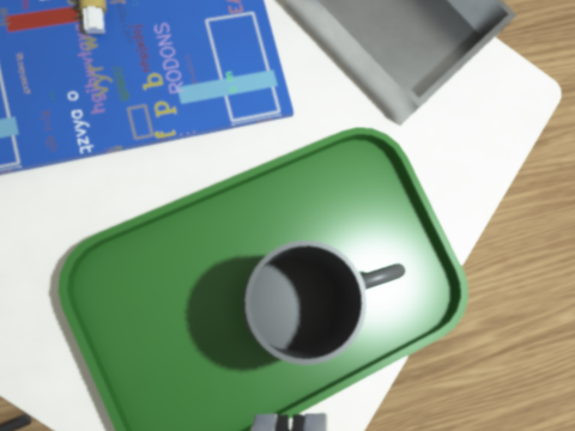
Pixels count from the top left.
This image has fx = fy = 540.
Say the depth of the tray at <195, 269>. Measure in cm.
About 36.8 cm
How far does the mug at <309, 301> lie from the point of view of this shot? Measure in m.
About 0.369 m
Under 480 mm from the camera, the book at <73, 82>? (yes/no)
Yes
